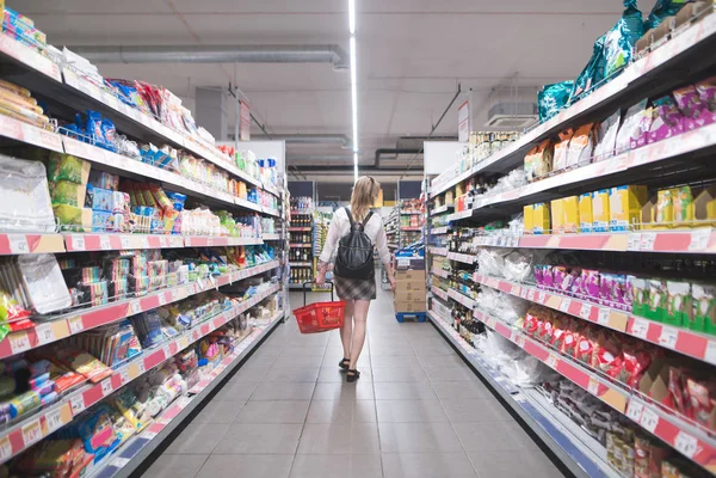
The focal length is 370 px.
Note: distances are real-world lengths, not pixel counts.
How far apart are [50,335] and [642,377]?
2344mm

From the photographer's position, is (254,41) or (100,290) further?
(254,41)

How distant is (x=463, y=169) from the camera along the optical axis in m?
4.12

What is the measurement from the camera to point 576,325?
214 cm

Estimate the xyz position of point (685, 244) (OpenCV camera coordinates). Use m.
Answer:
(1.10, 0.02, 1.24)

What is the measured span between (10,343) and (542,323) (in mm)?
2655

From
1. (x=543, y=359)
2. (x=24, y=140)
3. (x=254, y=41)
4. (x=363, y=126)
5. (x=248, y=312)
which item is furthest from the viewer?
(x=363, y=126)

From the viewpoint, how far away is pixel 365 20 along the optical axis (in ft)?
18.1

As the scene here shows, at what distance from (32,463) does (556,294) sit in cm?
262

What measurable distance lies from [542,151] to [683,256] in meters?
0.99

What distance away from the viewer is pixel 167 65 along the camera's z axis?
7.00m

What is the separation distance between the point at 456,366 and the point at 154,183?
3137mm

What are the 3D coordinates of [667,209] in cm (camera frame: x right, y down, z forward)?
(121, -11, 145)

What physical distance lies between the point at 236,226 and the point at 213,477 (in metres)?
2.46

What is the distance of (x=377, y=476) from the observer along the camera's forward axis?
1937 millimetres

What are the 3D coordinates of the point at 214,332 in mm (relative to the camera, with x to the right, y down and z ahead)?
(-1370, 892, 3514)

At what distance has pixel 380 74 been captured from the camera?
744 cm

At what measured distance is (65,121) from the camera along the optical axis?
1910mm

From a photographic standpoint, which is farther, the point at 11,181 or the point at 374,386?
the point at 374,386

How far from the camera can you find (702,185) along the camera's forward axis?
190 centimetres

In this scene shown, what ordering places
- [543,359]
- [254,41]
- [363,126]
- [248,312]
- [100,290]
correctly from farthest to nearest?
[363,126] > [254,41] > [248,312] > [543,359] > [100,290]

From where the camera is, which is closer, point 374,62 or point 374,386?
point 374,386

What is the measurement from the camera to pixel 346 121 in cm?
1054
